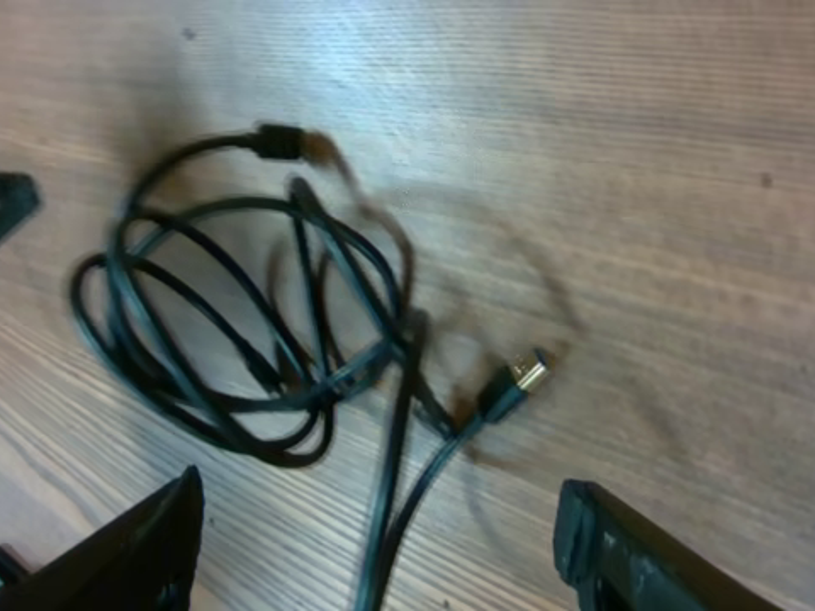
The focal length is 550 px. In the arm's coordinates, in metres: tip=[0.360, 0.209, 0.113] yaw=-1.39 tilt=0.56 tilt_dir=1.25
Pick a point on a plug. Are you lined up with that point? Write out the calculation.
Plug: at (522, 374)
Going straight down, the gripper lands at: (550, 351)
Offset right in the picture ≈ -0.010 m
Offset up in the picture ≈ -0.010 m
Picture right, in the arm's axes = (cos(yaw), sin(yaw)) = (cos(-1.39), sin(-1.39)) = (0.180, -0.984)
Picture up, in the arm's axes = (-sin(yaw), cos(yaw)) = (0.984, 0.180)
Move = offset right × picture right + offset up × picture up = -0.010 × (0.180, -0.984) + (-0.010) × (0.984, 0.180) = (-0.012, 0.008) m
Target = tip + move = (0.360, 0.209) + (-0.012, 0.008) = (0.348, 0.217) m
Length of the move = √((-0.012)² + 0.008²) = 0.014 m
Lined up (within 0.02 m)? 0.014 < 0.02, so yes
